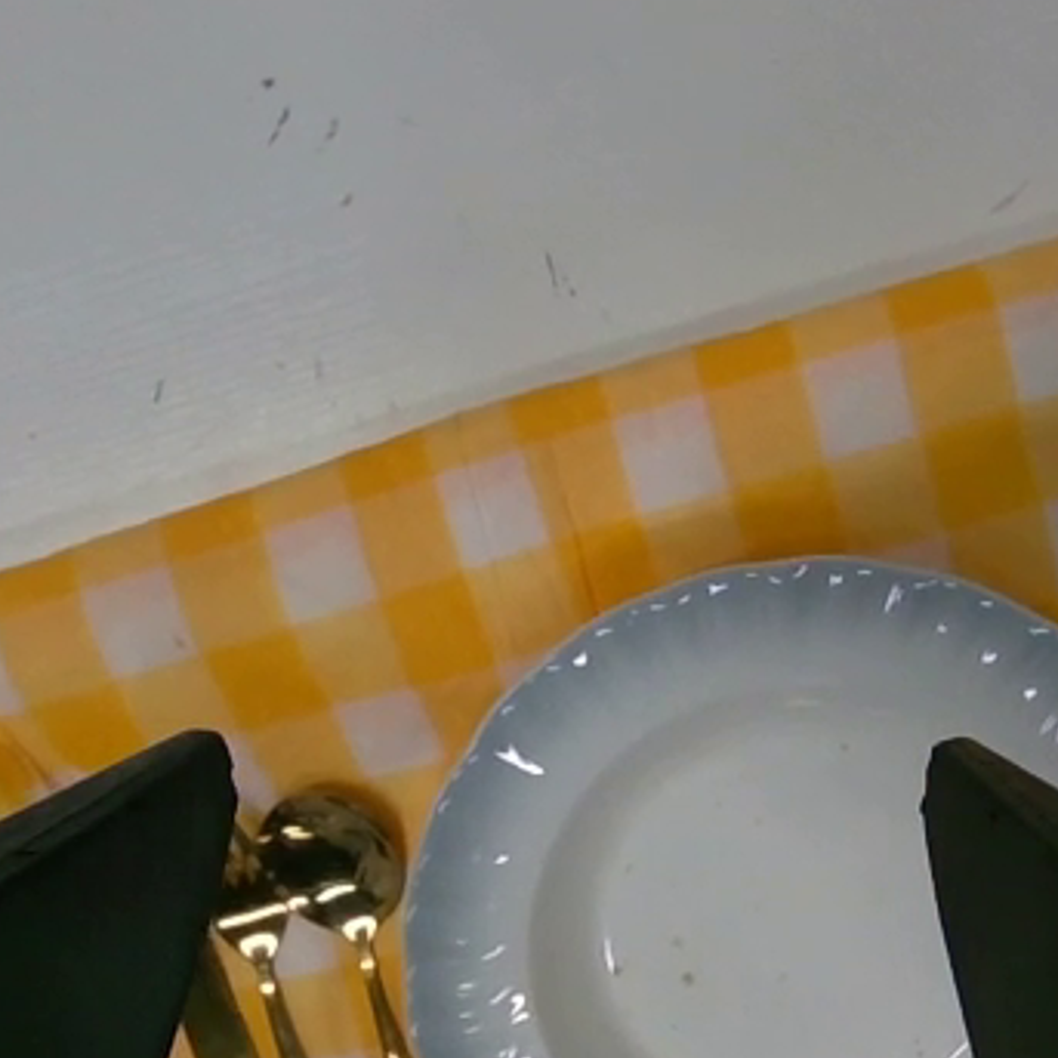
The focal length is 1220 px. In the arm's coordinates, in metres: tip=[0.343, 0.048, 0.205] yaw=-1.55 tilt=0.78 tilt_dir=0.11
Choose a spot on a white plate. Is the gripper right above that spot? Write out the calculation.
White plate: at (692, 1041)
Spot straight below the gripper: (656, 632)
Offset right in the image ≈ 0.009 m
Offset up in the image ≈ -0.118 m
Image right, in the arm's axes = (cos(yaw), sin(yaw)) = (cos(-1.55), sin(-1.55)) = (0.021, -1.000)
Image up, in the arm's axes = (-sin(yaw), cos(yaw)) = (1.000, 0.021)
Move = offset right × image right + offset up × image up = 0.009 × (0.021, -1.000) + (-0.118) × (1.000, 0.021) = (-0.118, -0.011) m
Target = tip + move = (0.343, 0.048) + (-0.118, -0.011) = (0.225, 0.037) m
Distance to move = √((-0.118)² + (-0.011)²) = 0.119 m
Lined up (within 0.02 m)? 0.119 ≥ 0.02, so no
